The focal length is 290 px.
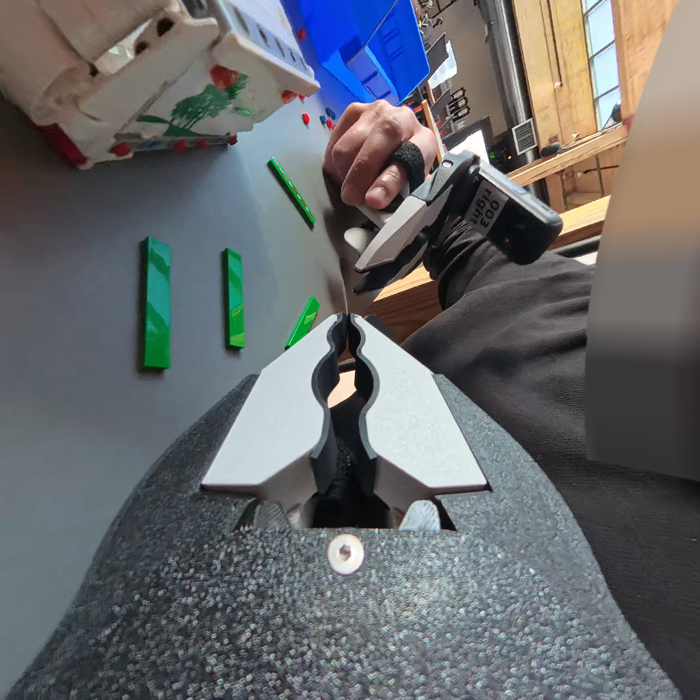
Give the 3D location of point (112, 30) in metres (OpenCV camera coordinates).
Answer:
(-0.053, -0.071, 0.065)

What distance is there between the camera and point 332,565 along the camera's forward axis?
49 mm

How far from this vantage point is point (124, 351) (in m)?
0.093

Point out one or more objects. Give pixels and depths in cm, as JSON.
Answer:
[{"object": "blue bin", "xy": [363, 49], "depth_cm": 30.1}, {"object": "grey table", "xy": [94, 416], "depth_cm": 8.3}]

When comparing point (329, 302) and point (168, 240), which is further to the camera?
point (329, 302)

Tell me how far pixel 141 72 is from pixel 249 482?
10.0cm

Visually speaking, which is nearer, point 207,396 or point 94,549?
point 94,549

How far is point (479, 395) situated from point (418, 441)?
8.93 inches

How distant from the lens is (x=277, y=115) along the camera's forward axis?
214 mm

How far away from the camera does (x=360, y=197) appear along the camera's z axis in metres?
0.210

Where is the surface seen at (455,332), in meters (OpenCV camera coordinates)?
(0.122, -0.020, 0.340)

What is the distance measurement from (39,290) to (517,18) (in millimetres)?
7660

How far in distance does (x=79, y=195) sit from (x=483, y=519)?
0.143 metres

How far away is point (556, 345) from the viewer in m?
0.274

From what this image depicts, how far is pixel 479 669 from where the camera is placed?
39 mm

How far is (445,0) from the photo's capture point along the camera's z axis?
484.5 cm

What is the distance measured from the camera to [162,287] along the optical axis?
0.105 m

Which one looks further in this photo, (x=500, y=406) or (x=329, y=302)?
(x=500, y=406)
